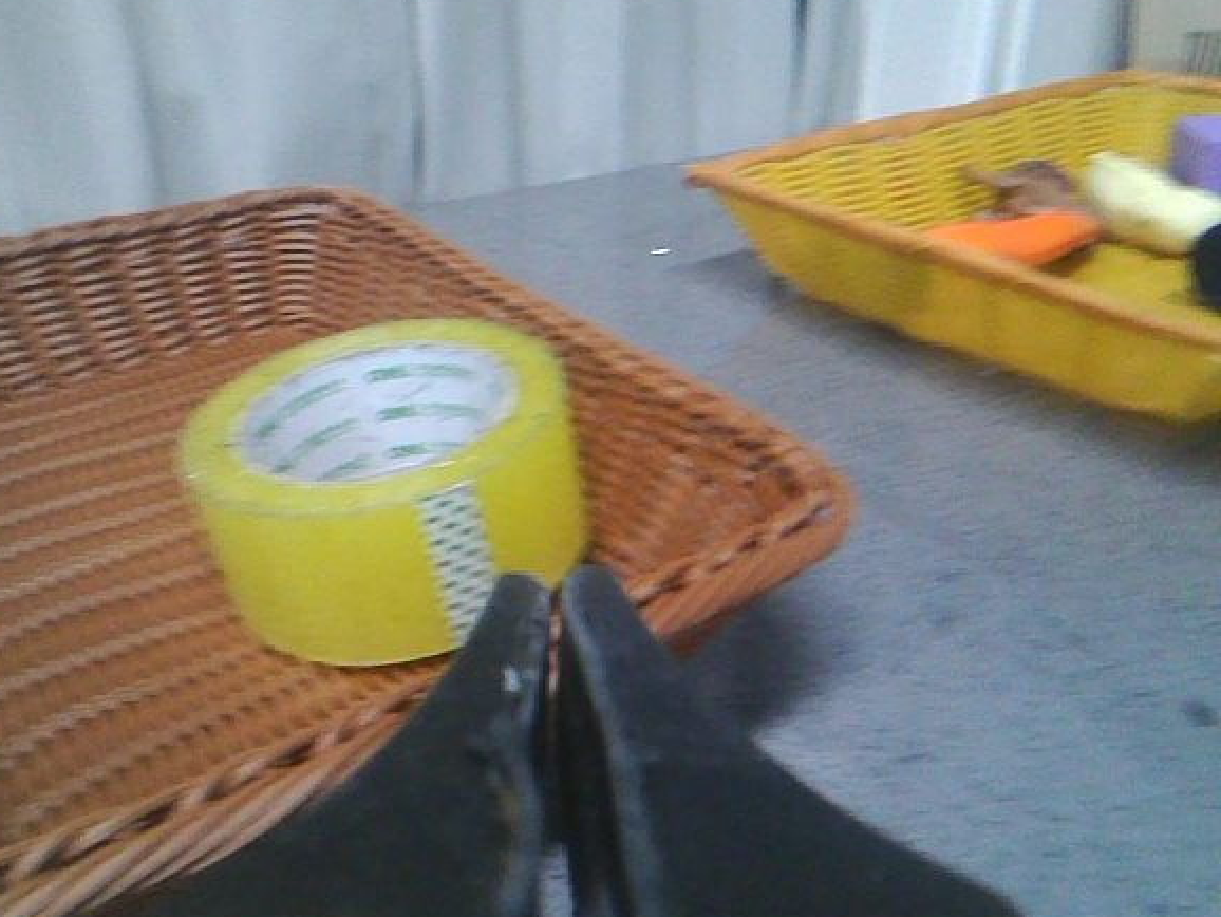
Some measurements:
If the camera pans steadily, which direction, left or right, keeps the tape in view the longest? Left.
If you swept your eyes down from the top edge of the picture, which of the purple block at (1190,136) or the tape would you come to first? The purple block.
Which would a vertical shutter slit moving right-to-left across the frame expose last, the purple block at (1190,136) or the tape? The tape.
Working up from the photo's lower edge, would the purple block at (1190,136) be met sooner than the tape? No.
Suppose scene points in front of the lens get negative z values. Which object's z is the maximum of the two, the purple block at (1190,136) or the tape? The tape.
If a ripple spread out evenly in all directions from the camera, which object would it pass second, the tape or the purple block at (1190,136)? The purple block.
